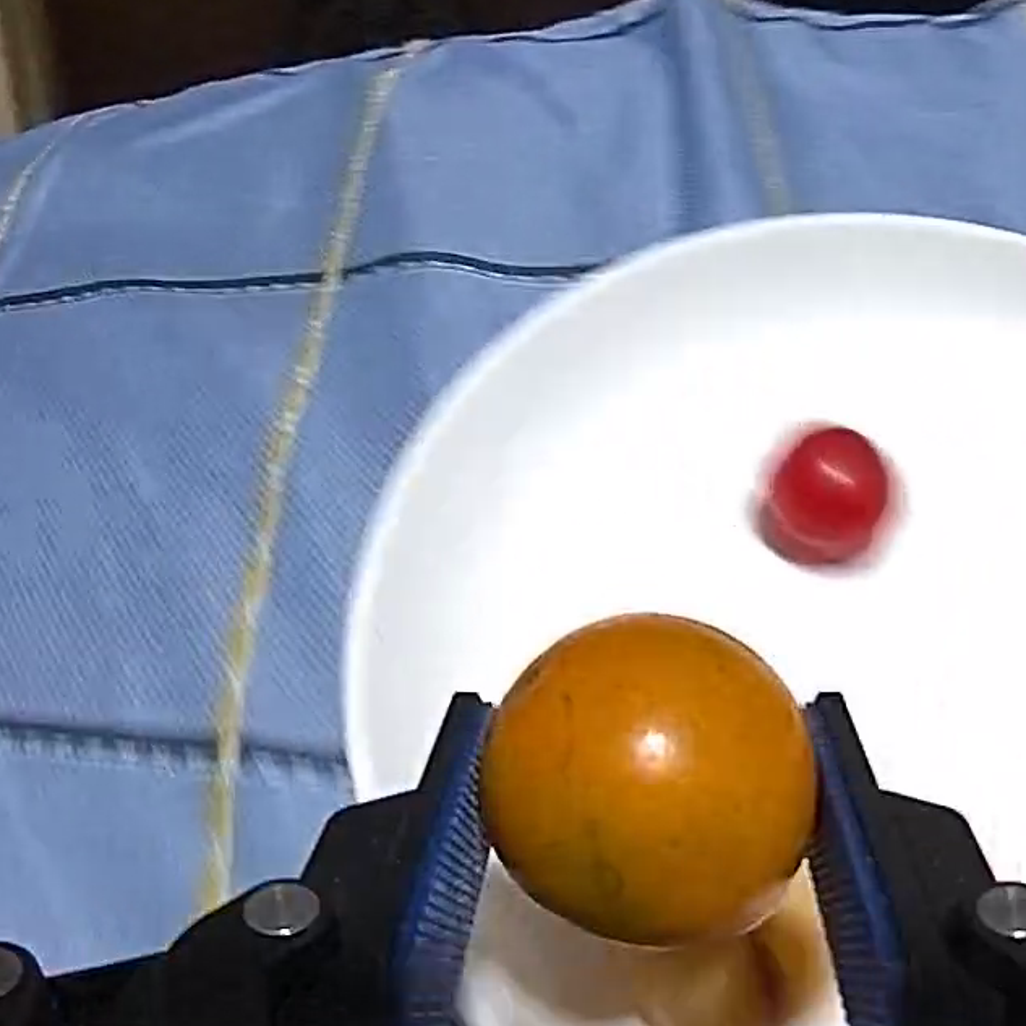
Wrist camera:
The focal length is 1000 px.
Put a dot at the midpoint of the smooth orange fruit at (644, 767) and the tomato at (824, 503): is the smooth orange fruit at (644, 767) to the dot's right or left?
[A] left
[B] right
[A]
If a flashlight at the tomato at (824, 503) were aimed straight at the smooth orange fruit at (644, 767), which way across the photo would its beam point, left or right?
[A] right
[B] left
[B]
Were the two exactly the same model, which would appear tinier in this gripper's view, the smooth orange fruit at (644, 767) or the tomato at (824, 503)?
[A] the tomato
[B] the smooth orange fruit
[A]
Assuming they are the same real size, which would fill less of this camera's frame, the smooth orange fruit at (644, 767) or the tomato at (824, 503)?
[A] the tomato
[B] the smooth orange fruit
[A]
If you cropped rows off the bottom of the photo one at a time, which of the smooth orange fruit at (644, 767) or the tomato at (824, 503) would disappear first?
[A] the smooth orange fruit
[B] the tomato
[A]
